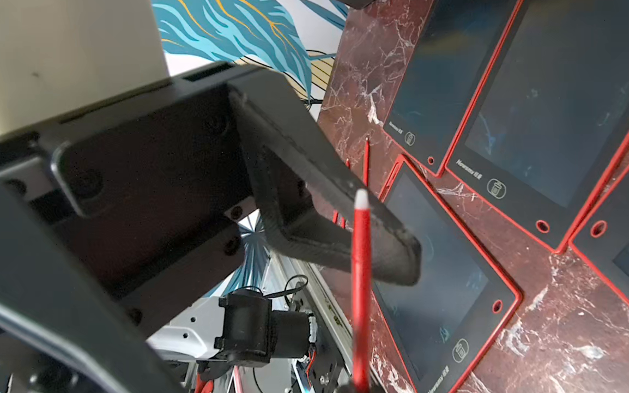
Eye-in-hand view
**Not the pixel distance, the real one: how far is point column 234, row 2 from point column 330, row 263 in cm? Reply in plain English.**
67.2 cm or so.

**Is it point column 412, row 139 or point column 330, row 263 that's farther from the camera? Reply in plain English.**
Point column 412, row 139 is the farther one.

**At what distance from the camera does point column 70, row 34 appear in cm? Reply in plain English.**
The camera is 11.1 cm from point column 70, row 34.

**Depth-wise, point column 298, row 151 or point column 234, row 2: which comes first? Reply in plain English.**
Point column 298, row 151 is closest.

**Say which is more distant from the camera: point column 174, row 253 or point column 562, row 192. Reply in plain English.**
That's point column 562, row 192.

